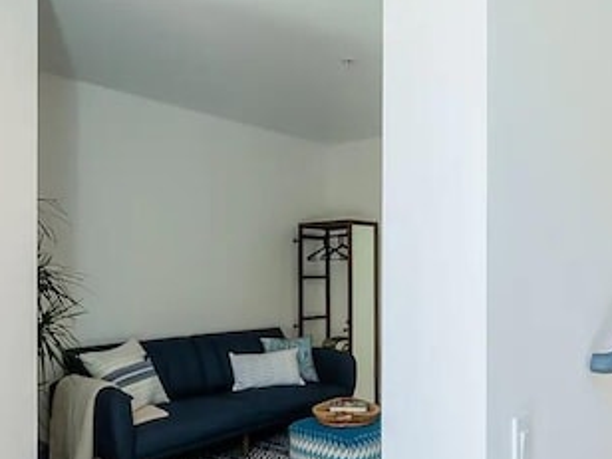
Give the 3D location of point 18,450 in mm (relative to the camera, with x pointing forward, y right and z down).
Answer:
(2458, -1124, 882)

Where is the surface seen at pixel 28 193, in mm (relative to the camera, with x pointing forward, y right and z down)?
(2563, -1092, -132)

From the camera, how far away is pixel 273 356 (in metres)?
4.61

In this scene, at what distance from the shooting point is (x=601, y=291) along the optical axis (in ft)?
4.16

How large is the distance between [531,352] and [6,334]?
214 centimetres

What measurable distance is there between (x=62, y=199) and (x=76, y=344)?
0.97 m

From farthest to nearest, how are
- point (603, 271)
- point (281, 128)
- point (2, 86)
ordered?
point (281, 128) → point (2, 86) → point (603, 271)

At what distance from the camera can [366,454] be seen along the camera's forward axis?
133 inches

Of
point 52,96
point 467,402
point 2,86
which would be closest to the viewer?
point 467,402

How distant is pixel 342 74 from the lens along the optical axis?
158 inches

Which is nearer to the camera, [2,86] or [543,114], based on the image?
[543,114]

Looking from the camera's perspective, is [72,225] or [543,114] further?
[72,225]

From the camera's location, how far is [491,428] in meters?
0.89

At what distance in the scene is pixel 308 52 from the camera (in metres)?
3.63

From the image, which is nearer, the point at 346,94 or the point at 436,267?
the point at 436,267

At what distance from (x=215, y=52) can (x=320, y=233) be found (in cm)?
240

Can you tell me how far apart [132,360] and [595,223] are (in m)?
3.34

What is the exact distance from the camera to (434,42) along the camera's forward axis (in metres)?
0.98

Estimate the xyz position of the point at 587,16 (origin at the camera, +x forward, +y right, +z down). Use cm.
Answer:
(124, 59, -44)

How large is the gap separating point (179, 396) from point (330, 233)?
214 centimetres

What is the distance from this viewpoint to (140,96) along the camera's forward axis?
15.2ft

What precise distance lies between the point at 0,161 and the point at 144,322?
2293 millimetres

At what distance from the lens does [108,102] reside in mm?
4478
